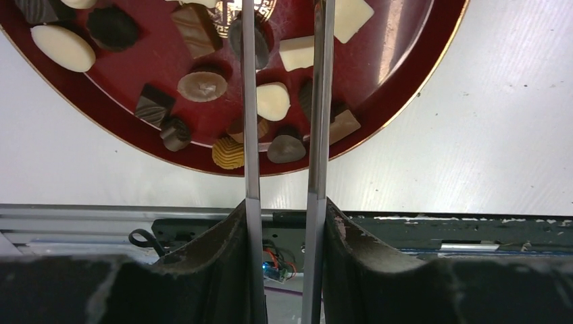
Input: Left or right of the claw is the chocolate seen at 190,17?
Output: Left
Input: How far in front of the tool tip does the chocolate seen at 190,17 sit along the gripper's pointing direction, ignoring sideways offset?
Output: 11.5 cm
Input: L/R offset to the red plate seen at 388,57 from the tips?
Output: 7.6 cm to the right
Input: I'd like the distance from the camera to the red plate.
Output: 21.8 cm
